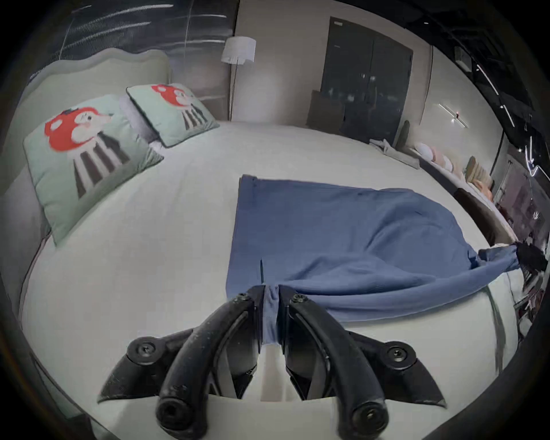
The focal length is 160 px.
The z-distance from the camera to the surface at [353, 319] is 0.138 meters.
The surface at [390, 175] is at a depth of 0.509 meters.
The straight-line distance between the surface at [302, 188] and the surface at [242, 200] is 0.120 meters.
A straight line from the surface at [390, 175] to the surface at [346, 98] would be 2.263 meters long.
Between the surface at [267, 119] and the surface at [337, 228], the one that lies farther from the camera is the surface at [267, 119].
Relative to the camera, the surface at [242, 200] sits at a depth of 0.276 meters.
